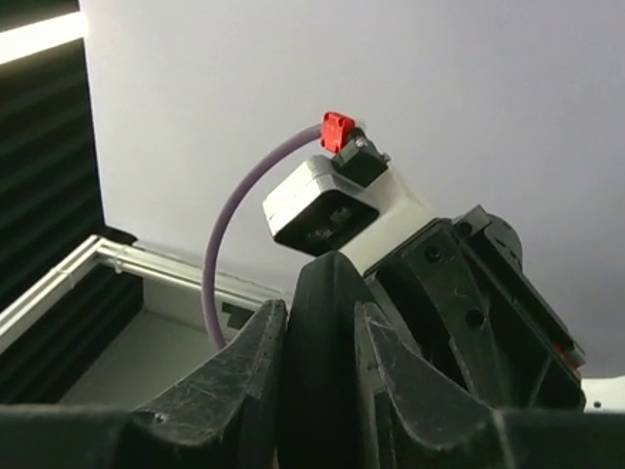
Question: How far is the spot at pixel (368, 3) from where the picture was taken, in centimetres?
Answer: approximately 65.1 cm

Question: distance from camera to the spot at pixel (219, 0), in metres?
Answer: approximately 0.704 m

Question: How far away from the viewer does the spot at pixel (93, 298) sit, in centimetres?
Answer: approximately 338.3 cm

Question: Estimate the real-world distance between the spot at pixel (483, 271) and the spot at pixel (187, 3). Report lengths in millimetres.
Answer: approximately 614 mm

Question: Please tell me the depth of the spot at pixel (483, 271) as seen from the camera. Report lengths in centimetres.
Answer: approximately 24.5 cm

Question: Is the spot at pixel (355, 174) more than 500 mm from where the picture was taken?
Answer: no

